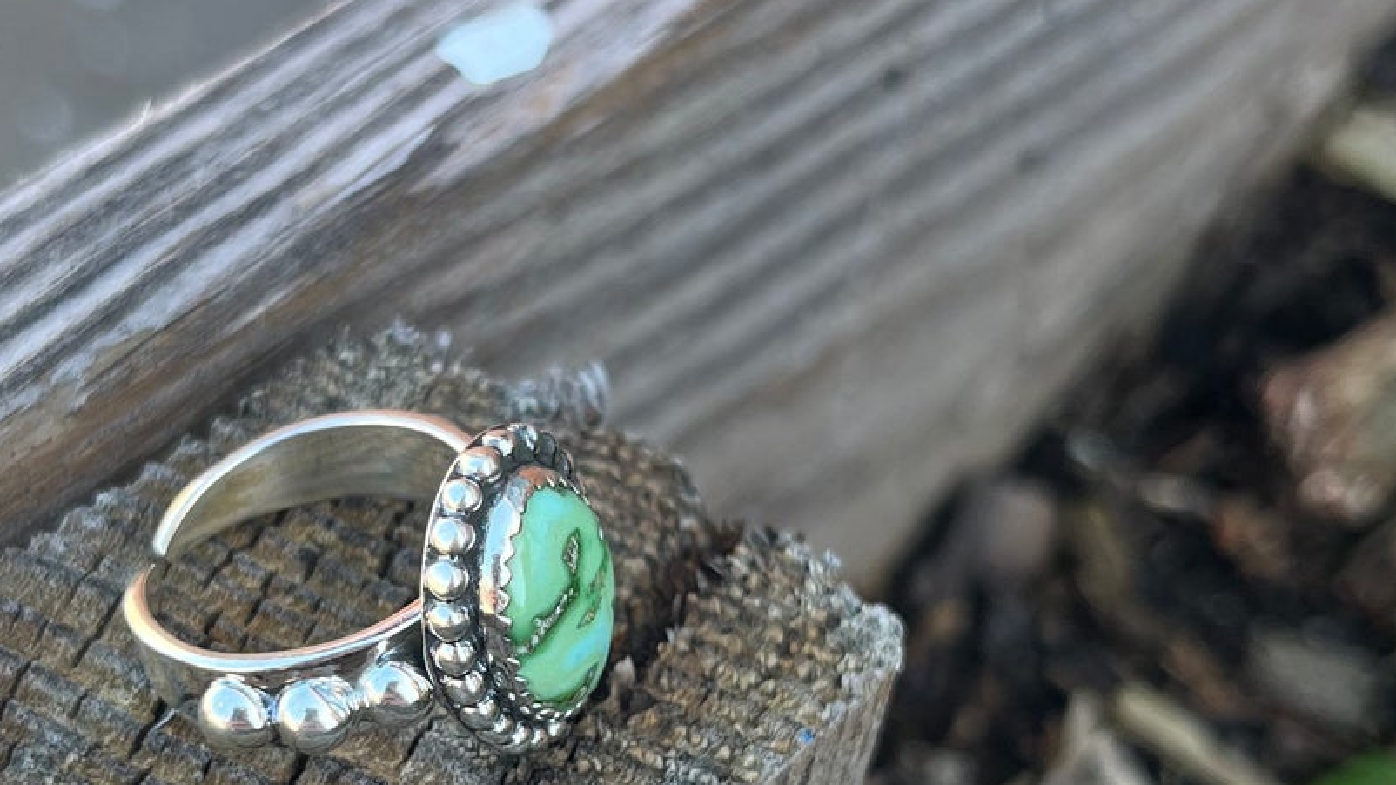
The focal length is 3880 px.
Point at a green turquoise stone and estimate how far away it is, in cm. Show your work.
Location: (561, 597)
Endpoints: (559, 488), (561, 705)
Span in the image = √((561 − 559)² + (705 − 488)²) = 217 px
Real span ≈ 1.1 cm
Distance = focal length × real span / span in the image = 3880 × 1.1 / 217 = 19.7 cm
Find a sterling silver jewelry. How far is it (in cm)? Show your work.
Location: (462, 611)
Endpoints: (119, 608), (611, 571)
Span in the image = √((611 − 119)² + (608 − 571)²) = 493 px
Real span ≈ 2.5 cm
Distance = focal length × real span / span in the image = 3880 × 2.5 / 493 = 19.7 cm
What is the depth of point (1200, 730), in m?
0.296
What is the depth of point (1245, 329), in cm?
32.0
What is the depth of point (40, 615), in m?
0.203
